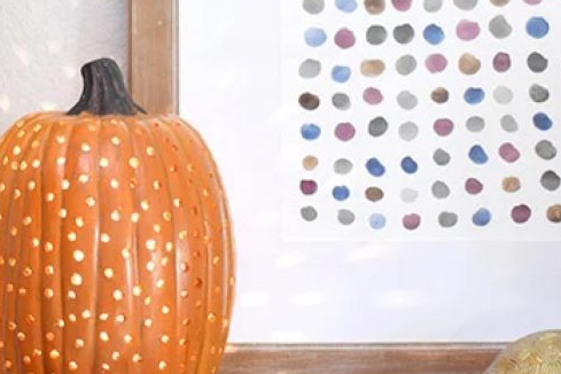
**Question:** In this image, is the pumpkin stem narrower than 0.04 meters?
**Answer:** no

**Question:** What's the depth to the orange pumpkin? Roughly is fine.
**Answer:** 1.6 meters

